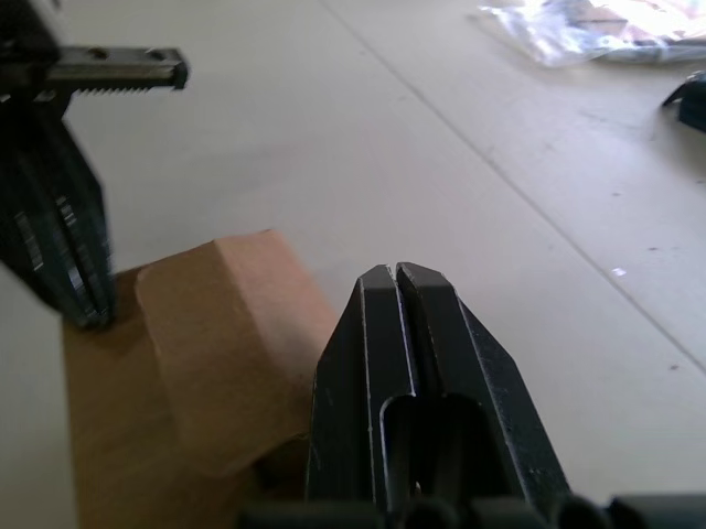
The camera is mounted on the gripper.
**Tell me the distance between the camera and the spot at (151,68). [centimeters] Tell me briefly.**
Roughly 14.6 cm from the viewpoint.

**Could you check if the spot at (231,498) is closer to the camera than 4 cm? True or false?**
false

**Which is nearer to the camera, would you say: the spot at (576,29) or the spot at (687,289)? Tell me briefly.**
That would be the spot at (687,289).

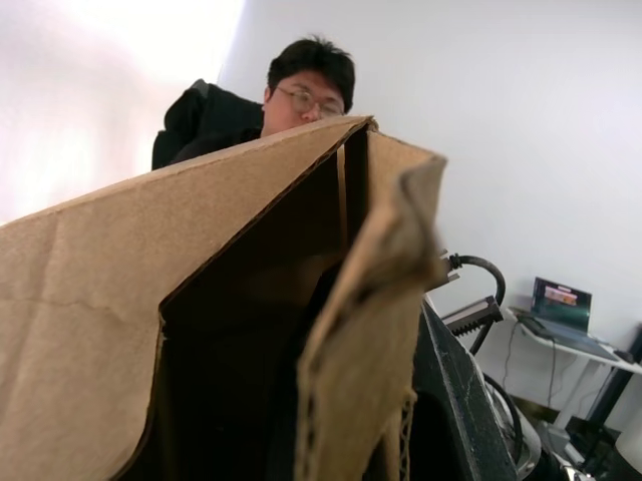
**Tell me the distance between the camera and the spot at (452,375). [centimeters] Tell me briefly.**
Roughly 7.0 cm from the viewpoint.

**Could you check if the spot at (536,441) is closer to the camera than 60 cm? True or false?**
true

**Which is nearer to the camera, would you say: the spot at (164,238) or the spot at (290,110)? Tell me briefly.**
That would be the spot at (164,238).

